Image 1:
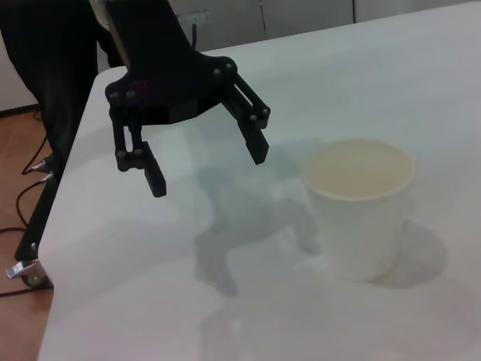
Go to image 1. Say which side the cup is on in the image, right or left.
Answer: right
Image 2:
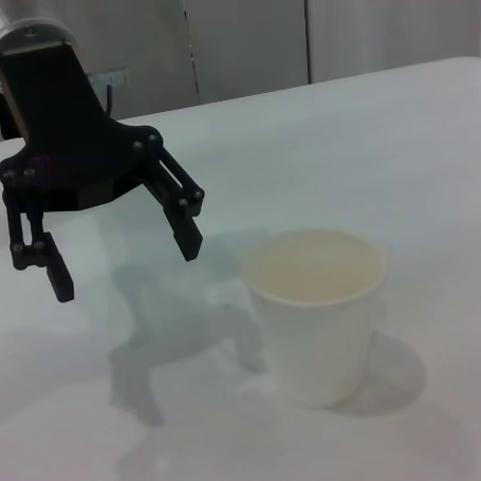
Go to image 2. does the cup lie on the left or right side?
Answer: right
